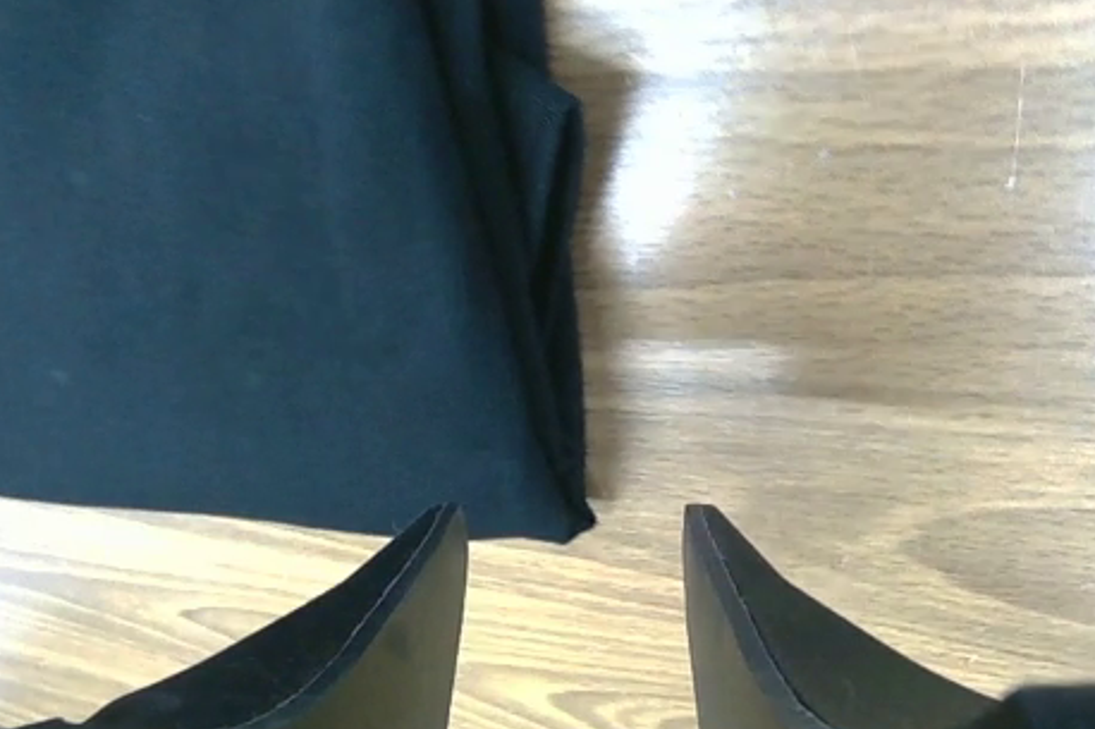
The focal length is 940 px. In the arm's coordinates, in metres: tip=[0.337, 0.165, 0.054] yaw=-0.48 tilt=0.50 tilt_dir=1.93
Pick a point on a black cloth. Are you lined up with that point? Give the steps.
Black cloth: pixel (211, 135)
Spot straight below the gripper: (654, 404)
Error right in the picture ≈ -0.078 m
Error up in the picture ≈ 0.050 m
Picture right, in the arm's axes = (cos(yaw), sin(yaw)) = (cos(-0.48), sin(-0.48)) = (0.887, -0.462)
Picture up, in the arm's axes = (-sin(yaw), cos(yaw)) = (0.462, 0.887)
Move = error right × picture right + error up × picture up = -0.078 × (0.887, -0.462) + 0.050 × (0.462, 0.887) = (-0.046, 0.080) m
Goal = tip + move = (0.337, 0.165) + (-0.046, 0.080) = (0.291, 0.245) m
Length of the move = √((-0.046)² + 0.080²) = 0.092 m
Lined up (within 0.02 m)? 0.092 ≥ 0.02, so no
